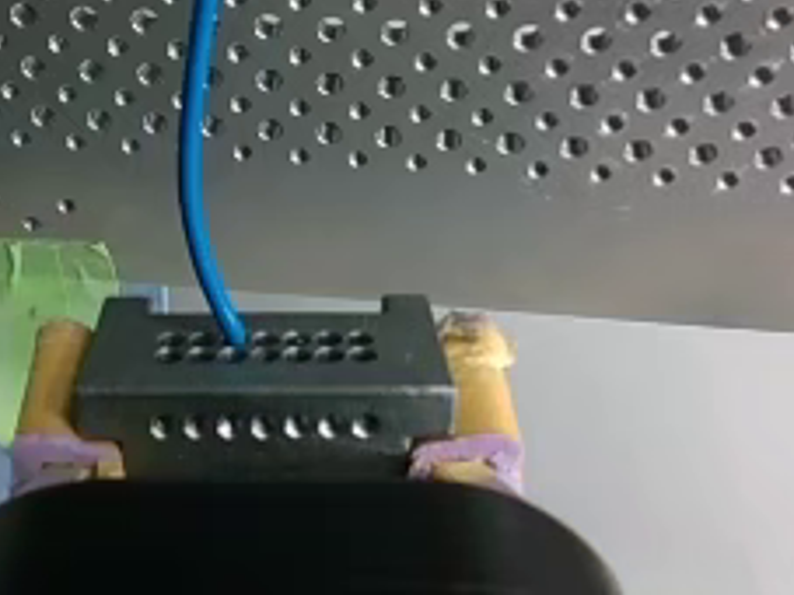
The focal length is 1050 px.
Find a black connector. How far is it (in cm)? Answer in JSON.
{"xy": [264, 386], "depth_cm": 10.8}
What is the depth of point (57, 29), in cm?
34.2
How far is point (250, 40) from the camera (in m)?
0.335
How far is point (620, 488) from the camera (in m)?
0.458
